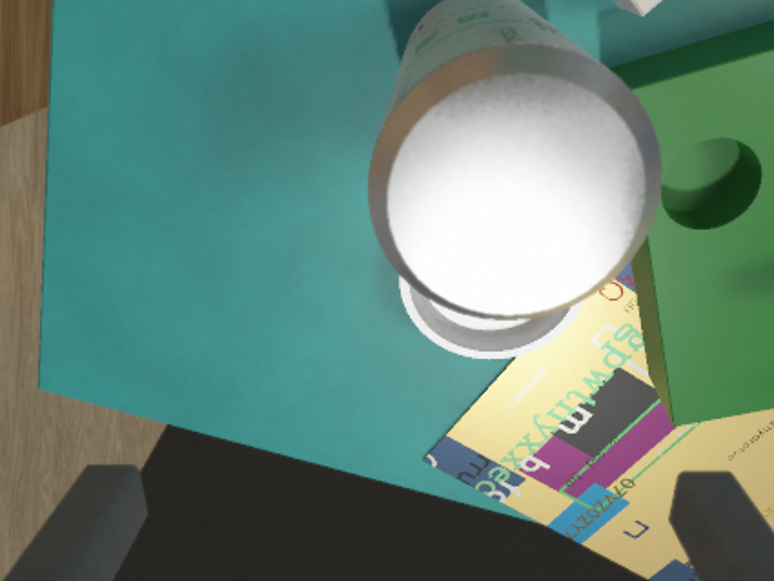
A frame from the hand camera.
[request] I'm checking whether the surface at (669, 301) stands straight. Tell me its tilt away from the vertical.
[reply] 90°
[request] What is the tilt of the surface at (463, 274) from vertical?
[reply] 90°
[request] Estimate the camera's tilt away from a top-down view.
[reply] 29°
